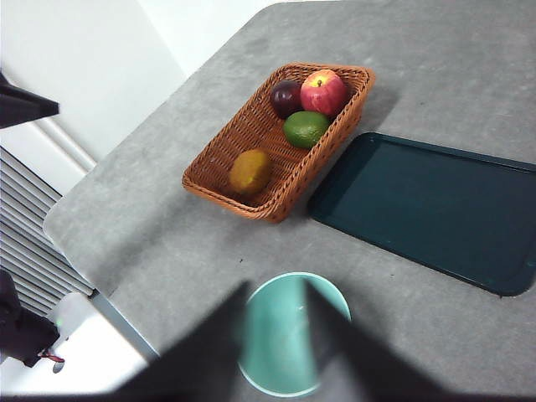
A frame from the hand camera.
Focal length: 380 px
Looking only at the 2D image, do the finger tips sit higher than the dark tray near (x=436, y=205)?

No.

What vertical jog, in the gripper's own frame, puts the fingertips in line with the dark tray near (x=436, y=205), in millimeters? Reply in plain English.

The up/down offset of the dark tray near (x=436, y=205) from the tool axis, in the tool frame, is 95 mm down.

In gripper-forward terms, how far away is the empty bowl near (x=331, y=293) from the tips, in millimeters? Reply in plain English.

Counting only the direction the gripper points, the empty bowl near (x=331, y=293) is ahead of the jaw tips by 222 mm.

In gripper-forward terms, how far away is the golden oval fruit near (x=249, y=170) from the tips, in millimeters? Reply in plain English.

Counting only the direction the gripper points, the golden oval fruit near (x=249, y=170) is ahead of the jaw tips by 409 mm.

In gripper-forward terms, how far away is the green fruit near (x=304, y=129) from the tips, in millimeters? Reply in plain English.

Counting only the direction the gripper points, the green fruit near (x=304, y=129) is ahead of the jaw tips by 434 mm.

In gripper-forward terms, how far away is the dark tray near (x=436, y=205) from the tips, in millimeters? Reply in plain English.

Counting only the direction the gripper points, the dark tray near (x=436, y=205) is ahead of the jaw tips by 307 mm.

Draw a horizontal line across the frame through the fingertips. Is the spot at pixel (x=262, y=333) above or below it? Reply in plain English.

The spot at pixel (x=262, y=333) appears below the fingertips in the frame.

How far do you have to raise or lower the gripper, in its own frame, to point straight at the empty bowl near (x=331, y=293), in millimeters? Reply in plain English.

The up/down offset of the empty bowl near (x=331, y=293) from the tool axis, in gripper coordinates, is 157 mm down.

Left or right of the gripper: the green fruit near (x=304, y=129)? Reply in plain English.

The side of the gripper that the green fruit near (x=304, y=129) is on is the right.

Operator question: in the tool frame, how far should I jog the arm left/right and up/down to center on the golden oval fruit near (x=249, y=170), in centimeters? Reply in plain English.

The alignment correction needed for the golden oval fruit near (x=249, y=170) in gripper coordinates is 3.6 cm left and 8.2 cm down.

